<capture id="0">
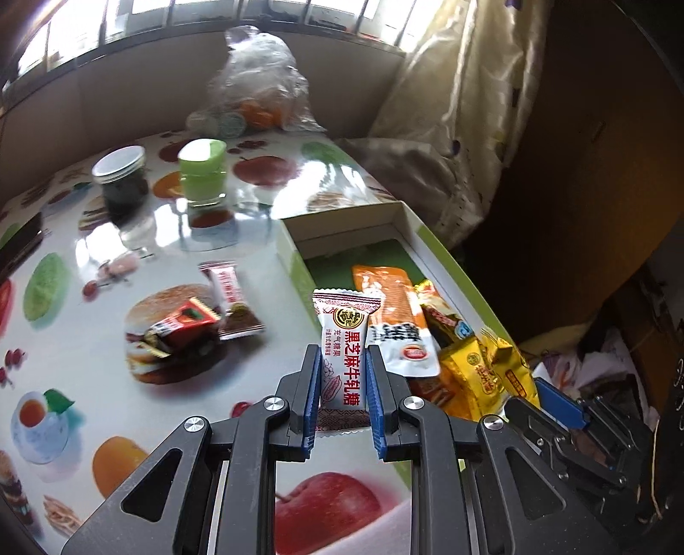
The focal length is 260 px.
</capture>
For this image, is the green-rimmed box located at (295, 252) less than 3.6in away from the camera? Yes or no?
no
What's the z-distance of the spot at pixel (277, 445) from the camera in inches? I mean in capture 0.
2.6in
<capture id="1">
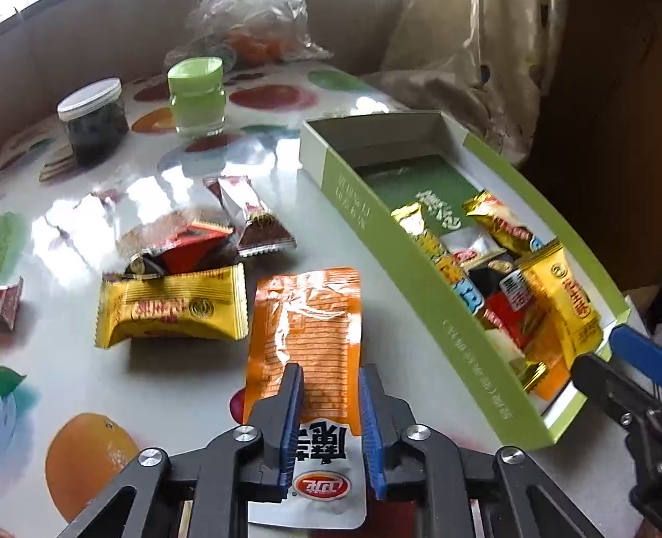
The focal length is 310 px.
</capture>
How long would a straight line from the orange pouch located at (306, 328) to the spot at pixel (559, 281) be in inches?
6.2in
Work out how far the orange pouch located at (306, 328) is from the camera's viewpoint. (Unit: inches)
5.1in
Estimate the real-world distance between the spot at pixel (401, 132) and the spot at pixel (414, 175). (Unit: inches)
1.9in
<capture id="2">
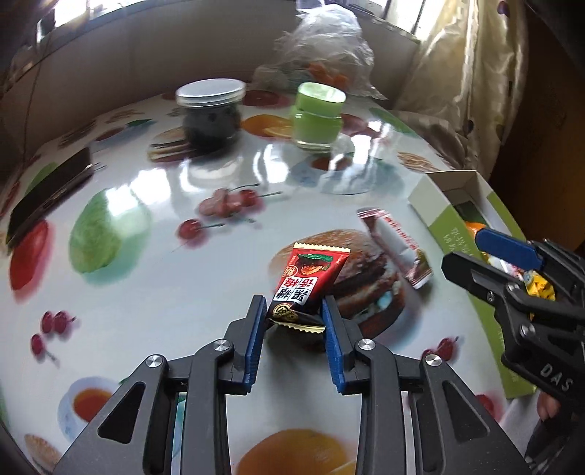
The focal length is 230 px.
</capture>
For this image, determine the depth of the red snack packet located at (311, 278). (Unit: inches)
4.8in
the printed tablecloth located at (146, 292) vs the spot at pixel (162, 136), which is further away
the spot at pixel (162, 136)
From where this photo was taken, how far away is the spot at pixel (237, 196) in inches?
6.8in
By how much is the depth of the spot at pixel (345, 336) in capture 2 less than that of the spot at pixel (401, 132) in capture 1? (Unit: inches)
6.8in
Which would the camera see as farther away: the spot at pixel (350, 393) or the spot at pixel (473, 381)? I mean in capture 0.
the spot at pixel (473, 381)
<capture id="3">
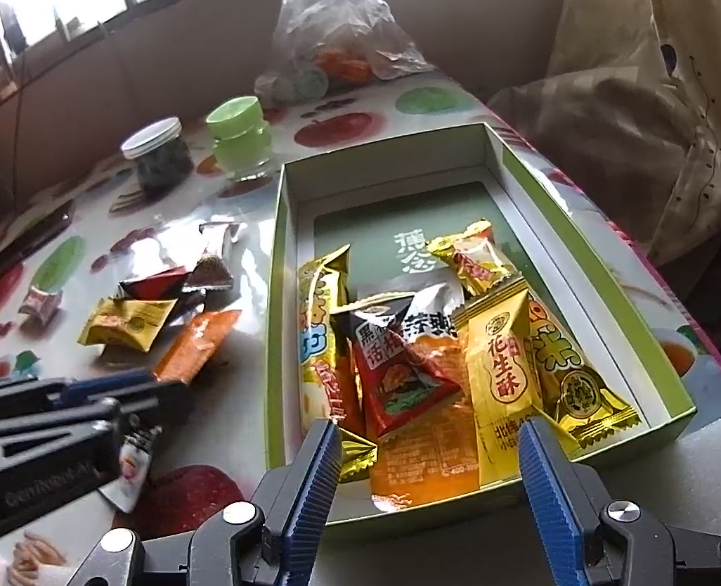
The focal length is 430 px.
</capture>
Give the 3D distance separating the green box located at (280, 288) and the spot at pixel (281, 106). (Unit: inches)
16.2in
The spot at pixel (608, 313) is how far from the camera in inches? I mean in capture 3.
6.5in
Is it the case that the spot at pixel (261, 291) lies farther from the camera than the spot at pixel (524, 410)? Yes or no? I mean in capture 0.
yes
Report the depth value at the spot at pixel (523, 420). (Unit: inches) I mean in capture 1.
4.3in
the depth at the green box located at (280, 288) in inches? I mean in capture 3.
8.4in
